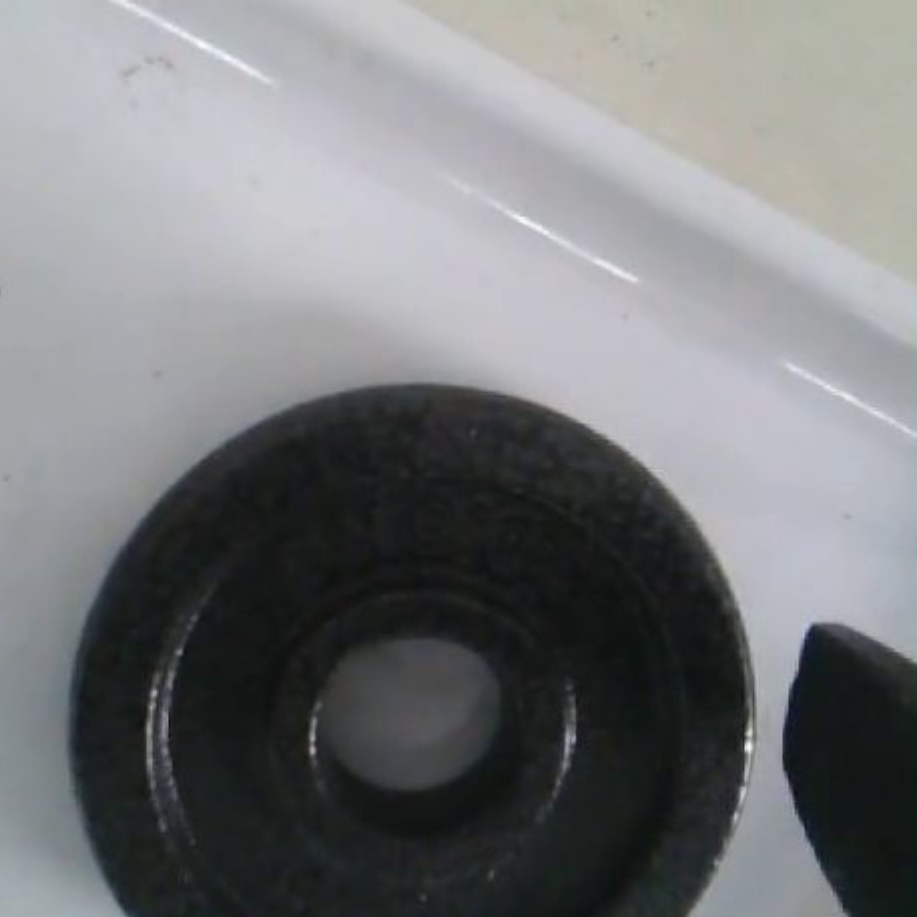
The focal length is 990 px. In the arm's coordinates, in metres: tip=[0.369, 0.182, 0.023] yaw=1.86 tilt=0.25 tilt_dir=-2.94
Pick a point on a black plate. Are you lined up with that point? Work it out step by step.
Black plate: pixel (414, 691)
Where the gripper would land: (381, 651)
Gap right in the image ≈ 0.005 m
Gap up in the image ≈ -0.007 m
Image right, in the arm's axes = (cos(yaw), sin(yaw)) = (cos(1.86), sin(1.86)) = (-0.285, 0.958)
Image up, in the arm's axes = (-sin(yaw), cos(yaw)) = (-0.958, -0.285)
Move = gap right · image right + gap up · image up = 0.005 · (-0.285, 0.958) + (-0.007) · (-0.958, -0.285) = (0.005, 0.007) m
Goal = tip + move = (0.369, 0.182) + (0.005, 0.007) = (0.374, 0.189) m
Distance to move = √(0.005² + 0.007²) = 0.009 m
Lined up (within 0.02 m)? 0.009 < 0.02, so yes
